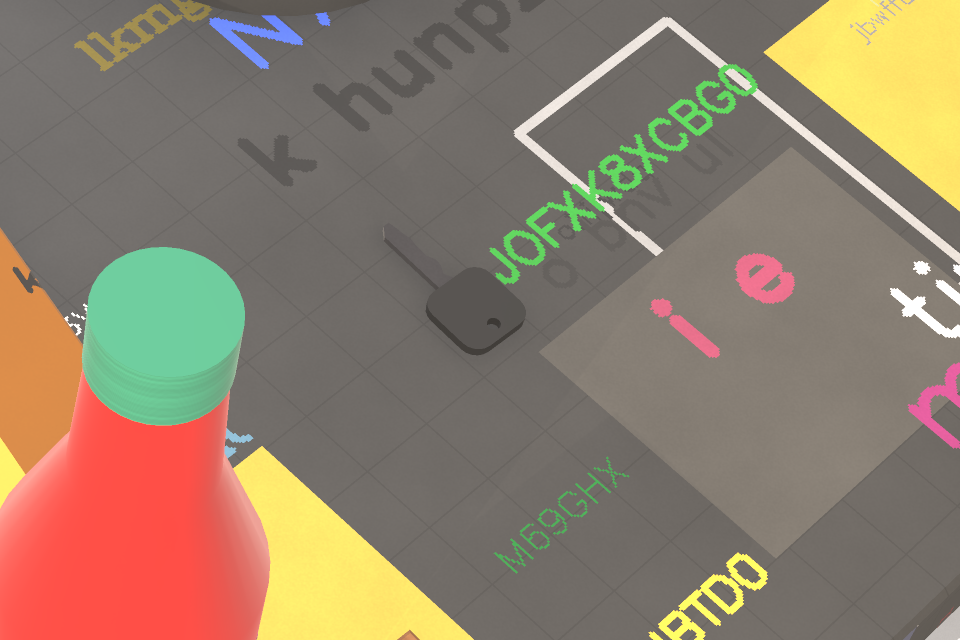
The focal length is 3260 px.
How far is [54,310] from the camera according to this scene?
32.41 inches

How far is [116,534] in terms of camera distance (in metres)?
0.656

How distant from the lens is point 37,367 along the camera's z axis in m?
0.813

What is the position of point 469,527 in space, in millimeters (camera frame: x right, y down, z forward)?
(-3, 56, 877)

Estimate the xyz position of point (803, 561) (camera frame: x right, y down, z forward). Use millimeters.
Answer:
(88, 66, 888)

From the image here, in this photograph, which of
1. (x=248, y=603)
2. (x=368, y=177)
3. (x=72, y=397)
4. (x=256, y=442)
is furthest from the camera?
(x=368, y=177)

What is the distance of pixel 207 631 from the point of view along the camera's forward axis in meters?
0.679

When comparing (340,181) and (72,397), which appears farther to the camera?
(340,181)

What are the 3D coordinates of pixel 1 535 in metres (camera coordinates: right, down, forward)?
(-0.101, 0.045, 0.686)

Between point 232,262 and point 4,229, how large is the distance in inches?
2.52

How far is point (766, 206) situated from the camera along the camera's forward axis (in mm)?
956

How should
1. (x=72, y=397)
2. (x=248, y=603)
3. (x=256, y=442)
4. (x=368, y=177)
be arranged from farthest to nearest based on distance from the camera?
(x=368, y=177) → (x=256, y=442) → (x=72, y=397) → (x=248, y=603)

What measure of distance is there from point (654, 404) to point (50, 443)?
188mm

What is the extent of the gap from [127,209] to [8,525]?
0.807ft

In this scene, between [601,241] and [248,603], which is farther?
[601,241]

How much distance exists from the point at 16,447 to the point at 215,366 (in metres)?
0.195

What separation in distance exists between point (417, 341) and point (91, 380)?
28.8 cm

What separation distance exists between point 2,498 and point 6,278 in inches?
2.56

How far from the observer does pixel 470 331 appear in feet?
2.983

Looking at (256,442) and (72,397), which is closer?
(72,397)

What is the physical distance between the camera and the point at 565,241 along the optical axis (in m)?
0.937

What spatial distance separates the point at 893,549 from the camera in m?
0.895

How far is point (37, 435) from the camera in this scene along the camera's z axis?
80.2 centimetres
